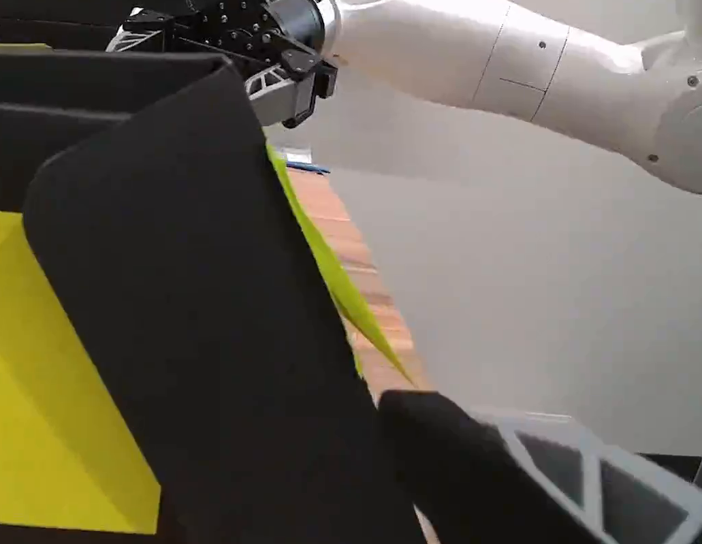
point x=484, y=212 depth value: 148 cm
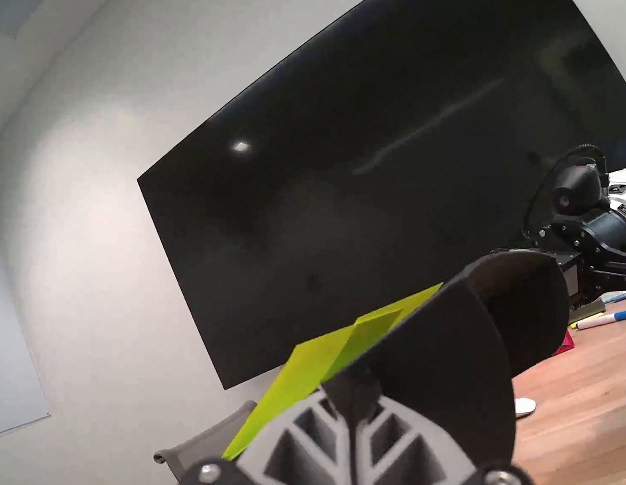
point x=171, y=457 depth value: 105 cm
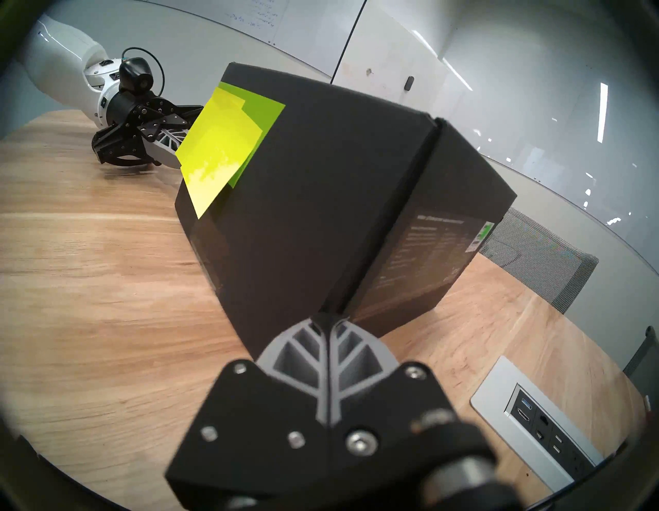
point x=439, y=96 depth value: 233 cm
